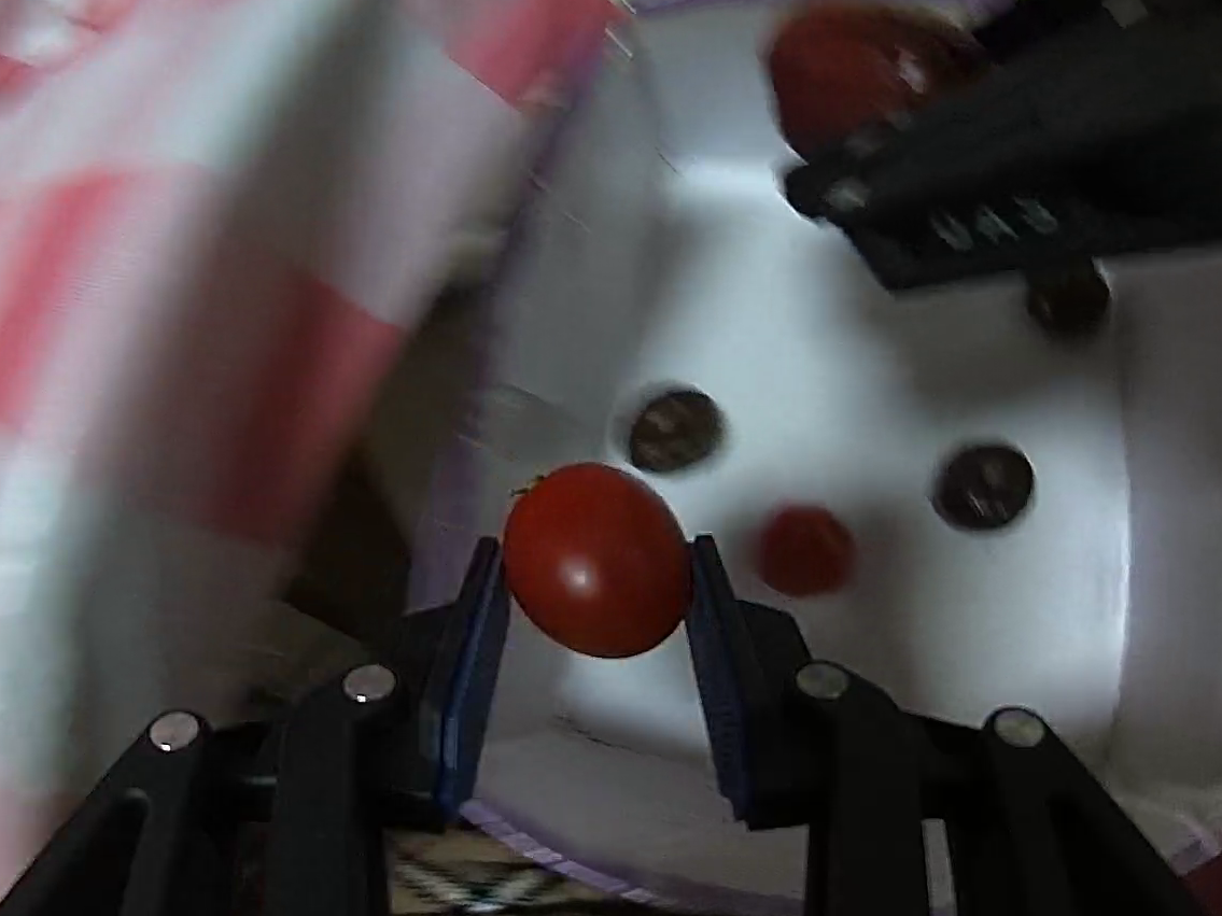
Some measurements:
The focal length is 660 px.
the cherry tomato width across ... 36 millimeters
the cherry tomato depth ... 105 millimeters
